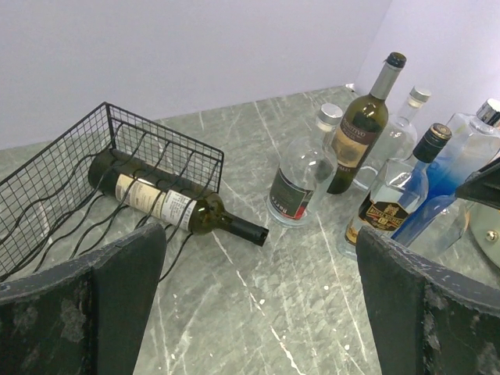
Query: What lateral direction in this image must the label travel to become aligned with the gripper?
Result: left
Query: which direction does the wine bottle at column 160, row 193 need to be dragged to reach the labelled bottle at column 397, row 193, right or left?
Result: right
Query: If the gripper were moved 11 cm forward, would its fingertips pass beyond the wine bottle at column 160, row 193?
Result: No
